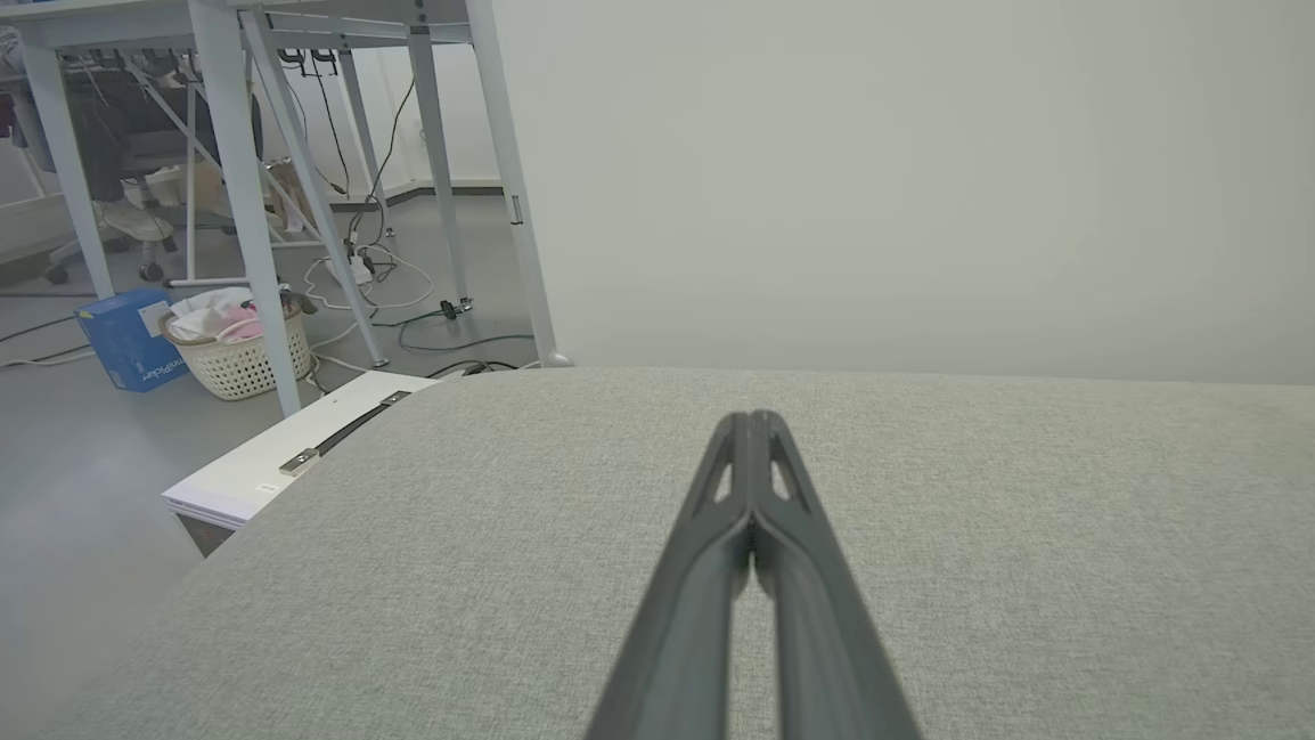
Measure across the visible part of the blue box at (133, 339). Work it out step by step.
True span: about 23.1 cm
Endpoints: (118, 294), (151, 389)
Span in the image = sqrt((151 - 118)^2 + (389 - 294)^2) = 101 px
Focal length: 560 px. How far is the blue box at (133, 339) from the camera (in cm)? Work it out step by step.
Distance from the camera = focal length * true span / span in the image = 560 * 23.1 / 101 = 128.1 cm
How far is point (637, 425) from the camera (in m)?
0.402
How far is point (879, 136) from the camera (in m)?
0.571
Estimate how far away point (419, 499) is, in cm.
34.6
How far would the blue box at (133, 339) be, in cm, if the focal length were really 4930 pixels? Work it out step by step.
Distance from the camera = focal length * true span / span in the image = 4930 * 23.1 / 101 = 1127.6 cm
